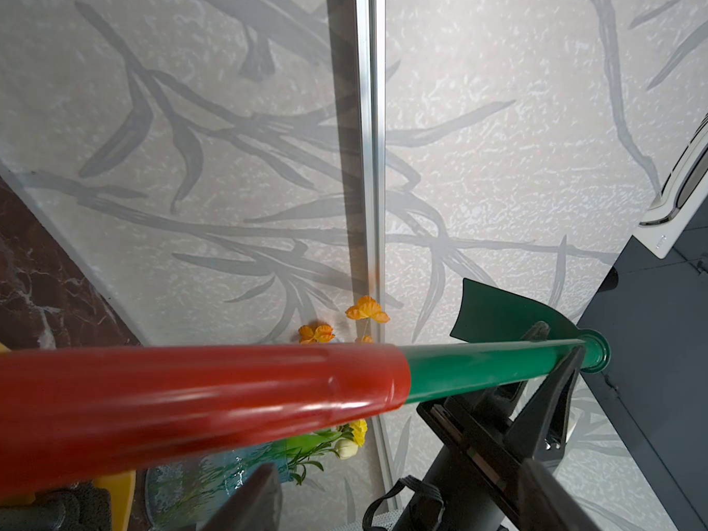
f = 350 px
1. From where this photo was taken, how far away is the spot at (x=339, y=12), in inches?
15
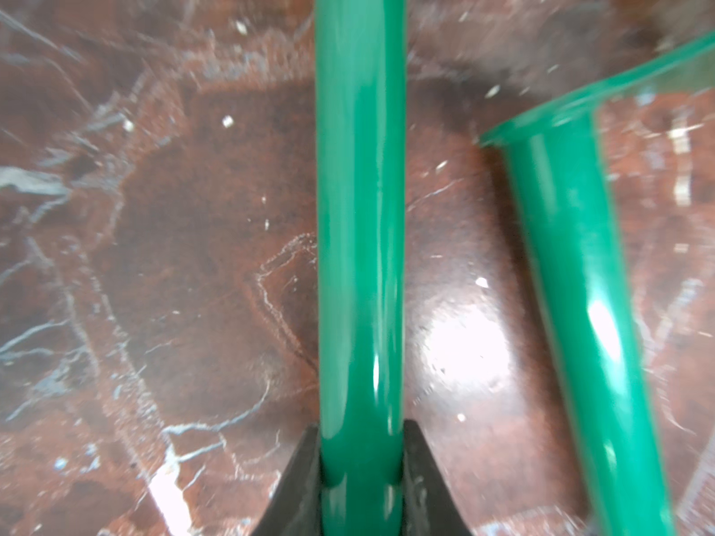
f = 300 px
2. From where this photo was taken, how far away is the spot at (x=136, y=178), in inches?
4
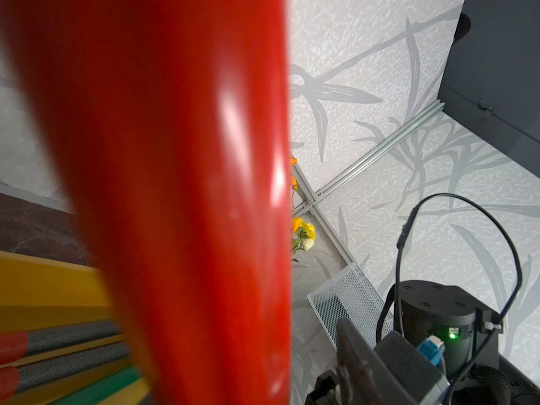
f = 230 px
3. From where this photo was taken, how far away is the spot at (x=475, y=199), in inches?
27
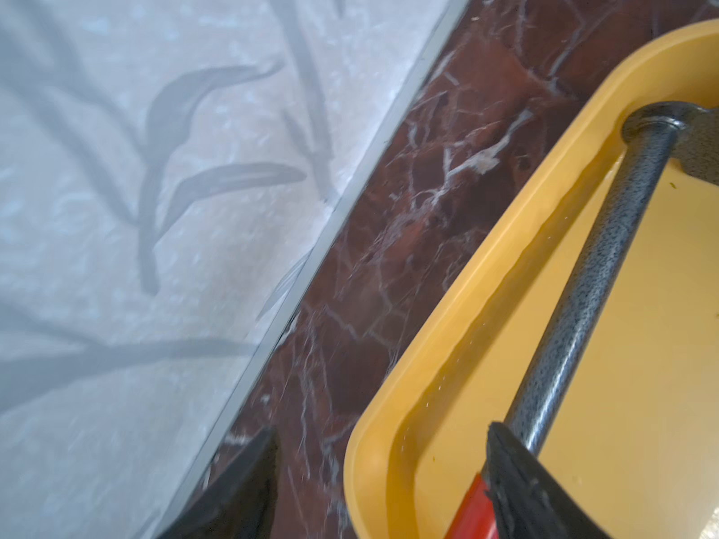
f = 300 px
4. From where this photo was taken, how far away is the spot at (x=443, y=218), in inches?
11
